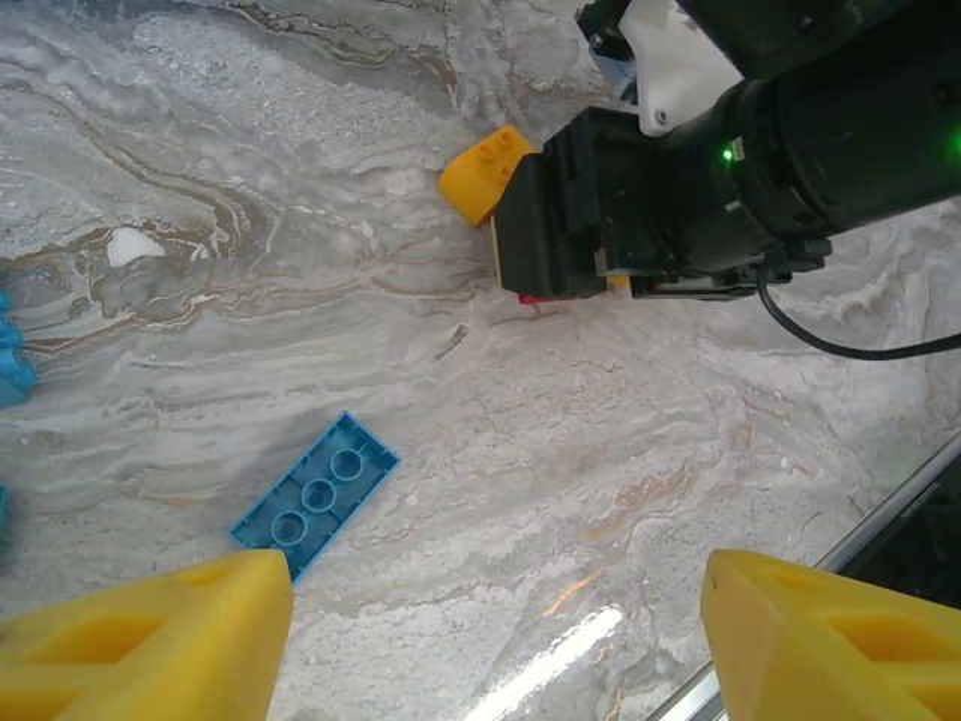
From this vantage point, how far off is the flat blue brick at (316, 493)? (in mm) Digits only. 232
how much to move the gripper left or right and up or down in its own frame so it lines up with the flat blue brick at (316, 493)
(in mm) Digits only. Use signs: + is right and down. [-70, 75]
